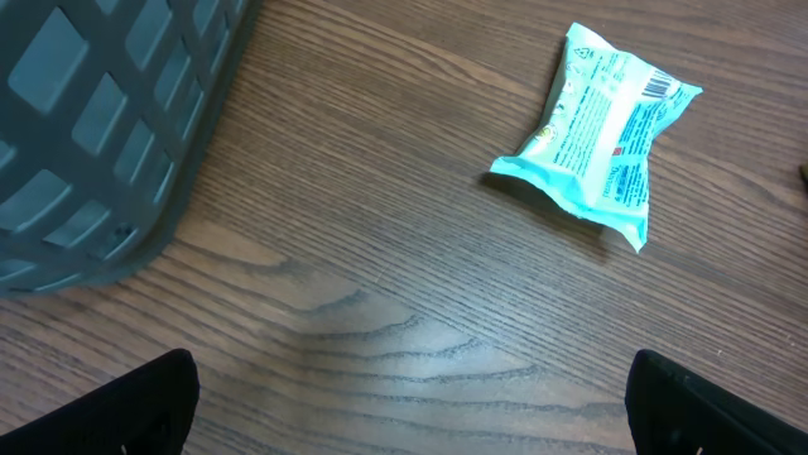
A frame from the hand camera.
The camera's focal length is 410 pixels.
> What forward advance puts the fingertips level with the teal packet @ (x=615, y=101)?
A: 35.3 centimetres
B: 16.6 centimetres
B
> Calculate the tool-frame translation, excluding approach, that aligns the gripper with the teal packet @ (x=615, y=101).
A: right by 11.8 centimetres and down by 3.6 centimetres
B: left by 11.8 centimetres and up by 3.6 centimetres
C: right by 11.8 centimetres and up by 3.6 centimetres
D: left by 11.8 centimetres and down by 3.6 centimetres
C
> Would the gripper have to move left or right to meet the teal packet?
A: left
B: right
B
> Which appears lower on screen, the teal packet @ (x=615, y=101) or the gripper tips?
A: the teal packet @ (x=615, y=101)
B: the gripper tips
B
